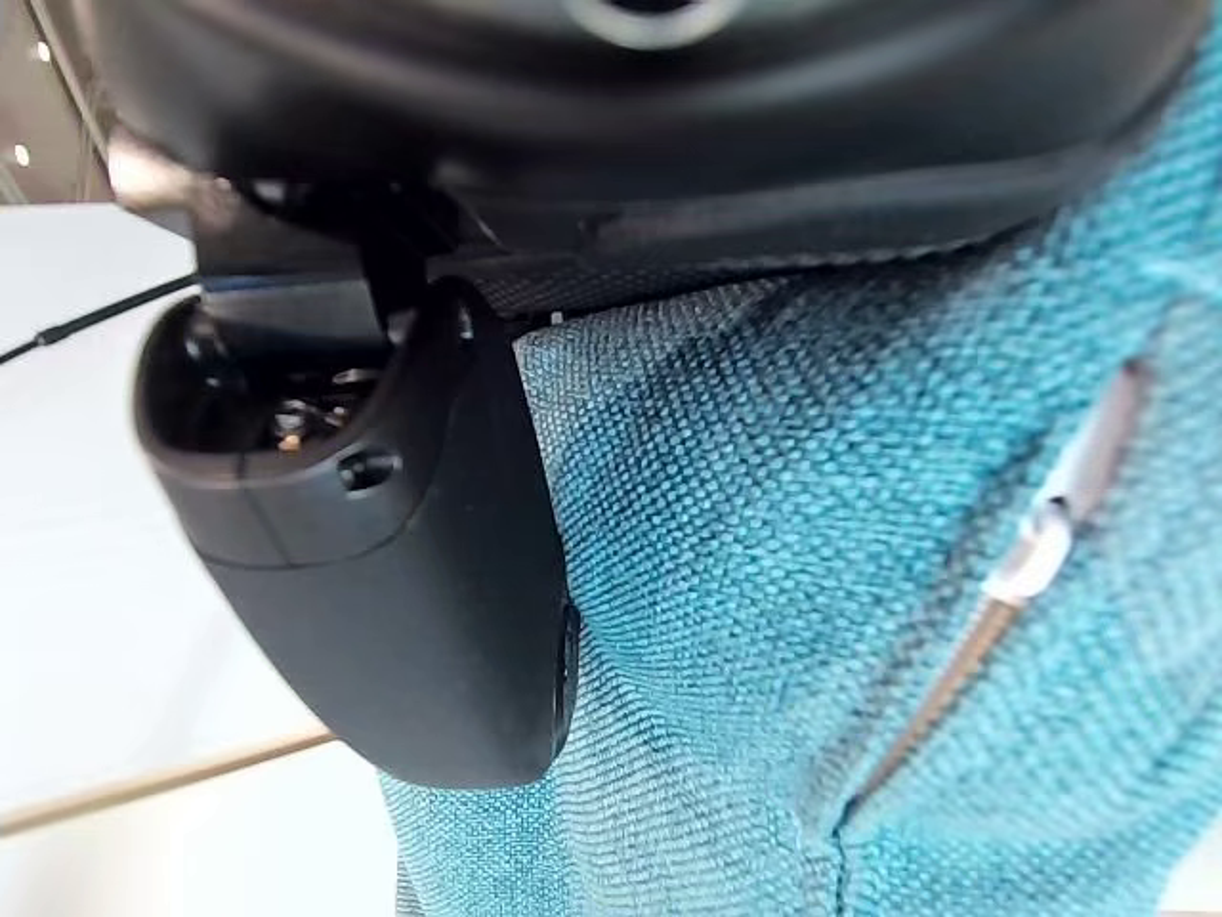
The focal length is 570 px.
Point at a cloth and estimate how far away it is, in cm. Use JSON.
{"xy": [799, 463], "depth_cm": 6.3}
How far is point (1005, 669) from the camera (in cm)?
5.7
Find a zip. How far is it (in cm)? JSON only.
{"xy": [1072, 495], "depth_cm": 5.2}
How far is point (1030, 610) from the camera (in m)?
0.056
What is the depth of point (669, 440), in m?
0.073
